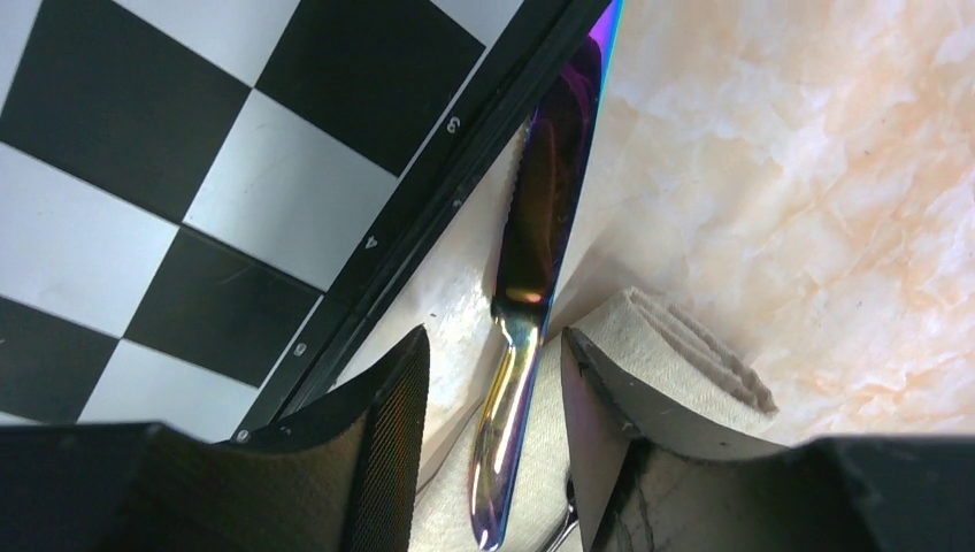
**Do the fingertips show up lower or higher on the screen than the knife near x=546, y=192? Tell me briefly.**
In the picture, the fingertips appear lower than the knife near x=546, y=192.

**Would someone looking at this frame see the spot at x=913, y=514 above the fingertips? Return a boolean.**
False.

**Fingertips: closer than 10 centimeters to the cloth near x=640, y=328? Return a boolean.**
True

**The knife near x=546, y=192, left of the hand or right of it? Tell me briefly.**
Right, I think.

